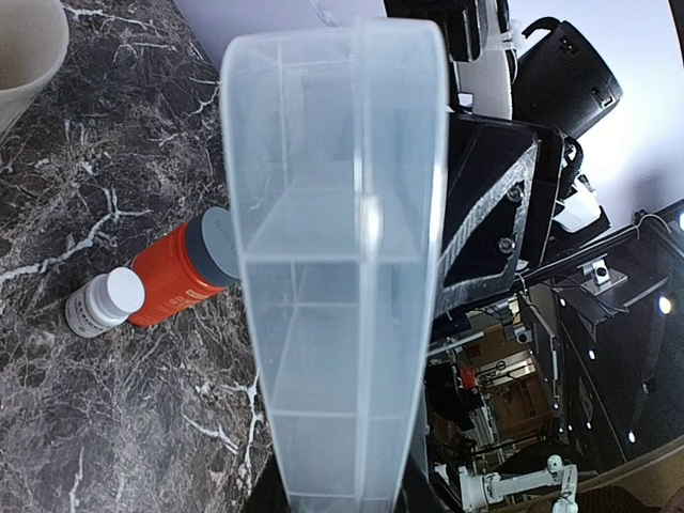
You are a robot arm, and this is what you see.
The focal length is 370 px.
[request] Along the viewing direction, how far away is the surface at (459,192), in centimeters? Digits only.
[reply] 10.4
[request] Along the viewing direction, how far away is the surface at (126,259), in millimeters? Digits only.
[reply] 272
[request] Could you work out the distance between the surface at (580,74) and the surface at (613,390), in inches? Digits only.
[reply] 240.9
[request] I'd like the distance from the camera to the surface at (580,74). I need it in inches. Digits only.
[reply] 6.0
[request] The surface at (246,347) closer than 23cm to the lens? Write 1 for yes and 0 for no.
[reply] 0
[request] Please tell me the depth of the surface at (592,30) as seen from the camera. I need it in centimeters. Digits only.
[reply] 49.4
